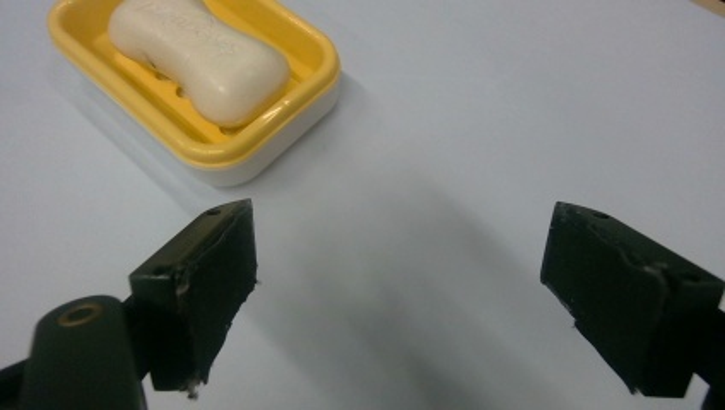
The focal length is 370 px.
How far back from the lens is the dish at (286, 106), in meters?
I'd estimate 0.168 meters.
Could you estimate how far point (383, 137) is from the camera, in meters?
Depth: 0.211 meters.
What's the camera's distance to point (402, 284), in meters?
It's about 0.177 meters away.
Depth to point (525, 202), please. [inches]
About 7.9 inches.
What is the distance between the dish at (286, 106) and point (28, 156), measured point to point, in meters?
Straight line: 0.137 meters.
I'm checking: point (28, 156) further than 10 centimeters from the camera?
Yes.
